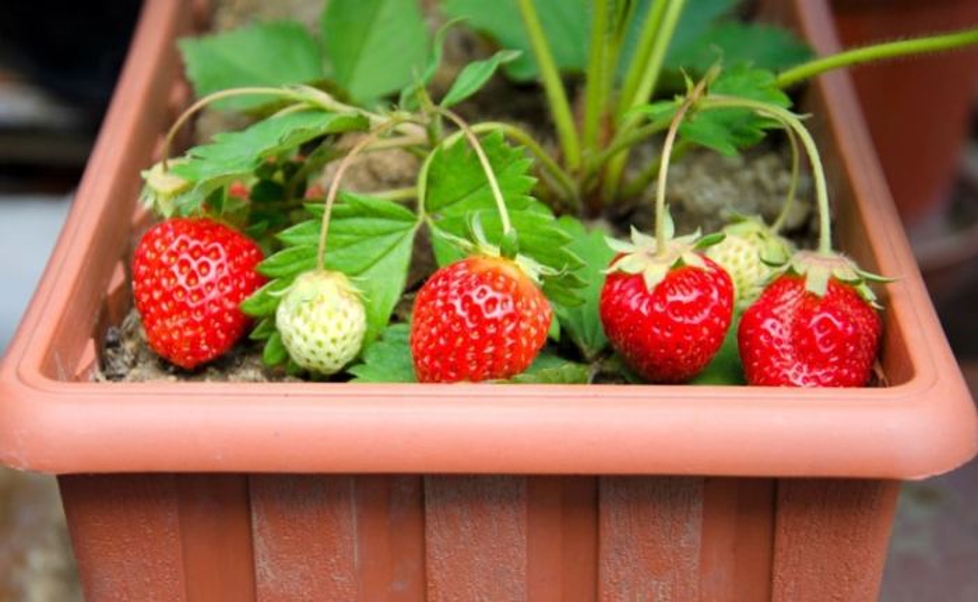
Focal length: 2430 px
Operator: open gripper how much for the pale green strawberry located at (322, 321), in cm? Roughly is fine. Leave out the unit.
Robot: 2
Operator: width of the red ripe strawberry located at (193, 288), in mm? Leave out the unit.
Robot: 27
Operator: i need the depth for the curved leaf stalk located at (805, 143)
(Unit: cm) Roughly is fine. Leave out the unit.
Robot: 54
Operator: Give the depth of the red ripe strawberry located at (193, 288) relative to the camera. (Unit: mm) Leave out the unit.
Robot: 548
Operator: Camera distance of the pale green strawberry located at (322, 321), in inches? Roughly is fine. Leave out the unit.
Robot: 21
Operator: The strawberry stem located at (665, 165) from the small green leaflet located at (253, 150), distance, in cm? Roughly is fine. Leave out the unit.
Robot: 9
